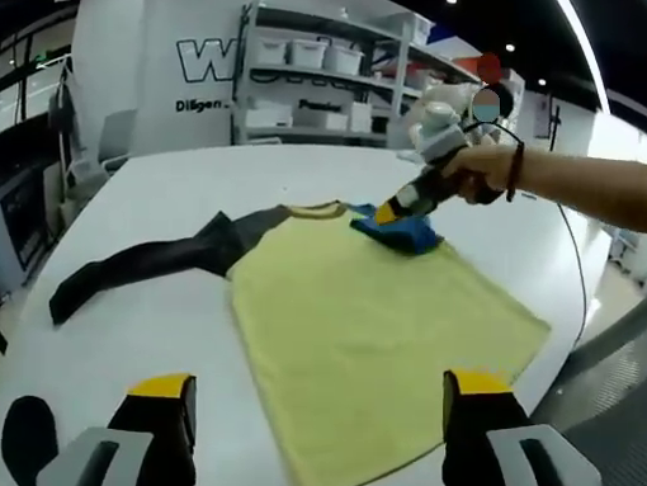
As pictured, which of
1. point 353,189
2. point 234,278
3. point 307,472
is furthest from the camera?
point 353,189

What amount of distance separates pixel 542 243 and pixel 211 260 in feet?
2.158

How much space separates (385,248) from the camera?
386 mm

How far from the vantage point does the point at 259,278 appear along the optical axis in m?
0.313

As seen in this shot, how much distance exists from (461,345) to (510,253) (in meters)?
0.284

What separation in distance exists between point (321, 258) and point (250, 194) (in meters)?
0.290

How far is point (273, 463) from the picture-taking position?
0.448 feet

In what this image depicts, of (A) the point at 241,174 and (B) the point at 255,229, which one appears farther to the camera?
(A) the point at 241,174

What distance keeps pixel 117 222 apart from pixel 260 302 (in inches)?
15.96

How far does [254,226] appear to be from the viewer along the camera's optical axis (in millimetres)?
425

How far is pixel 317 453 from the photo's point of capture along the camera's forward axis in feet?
0.478

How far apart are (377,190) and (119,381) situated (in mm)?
607

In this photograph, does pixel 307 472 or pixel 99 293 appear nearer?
pixel 307 472

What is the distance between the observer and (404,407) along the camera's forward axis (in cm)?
17.9

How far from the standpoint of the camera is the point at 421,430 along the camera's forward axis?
159 millimetres

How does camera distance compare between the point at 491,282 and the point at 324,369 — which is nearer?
the point at 324,369

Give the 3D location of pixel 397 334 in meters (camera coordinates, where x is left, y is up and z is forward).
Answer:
(-0.074, -0.090, 0.248)

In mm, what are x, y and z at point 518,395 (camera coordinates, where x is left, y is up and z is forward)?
(-187, -141, 175)

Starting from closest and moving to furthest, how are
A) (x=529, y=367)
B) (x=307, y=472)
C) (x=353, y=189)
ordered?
(x=307, y=472), (x=529, y=367), (x=353, y=189)

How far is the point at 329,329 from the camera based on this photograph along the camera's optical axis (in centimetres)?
25.2

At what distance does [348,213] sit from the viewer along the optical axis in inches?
19.27

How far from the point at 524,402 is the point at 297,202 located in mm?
496

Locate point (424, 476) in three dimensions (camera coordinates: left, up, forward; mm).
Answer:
(-72, -162, 125)
